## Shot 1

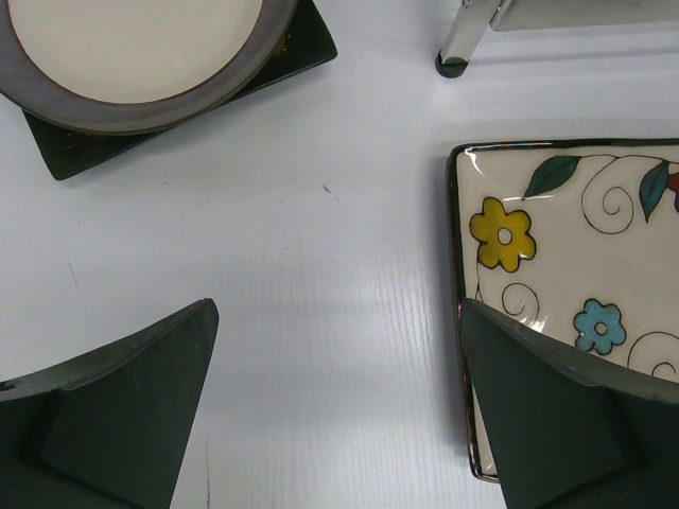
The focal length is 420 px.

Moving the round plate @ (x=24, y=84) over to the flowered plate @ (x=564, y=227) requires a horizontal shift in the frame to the right.
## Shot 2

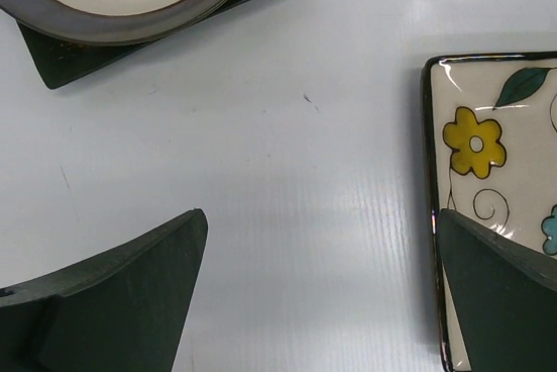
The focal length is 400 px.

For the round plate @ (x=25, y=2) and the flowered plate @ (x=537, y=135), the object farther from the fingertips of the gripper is the round plate.
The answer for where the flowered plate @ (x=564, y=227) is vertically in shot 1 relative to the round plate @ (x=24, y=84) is down.
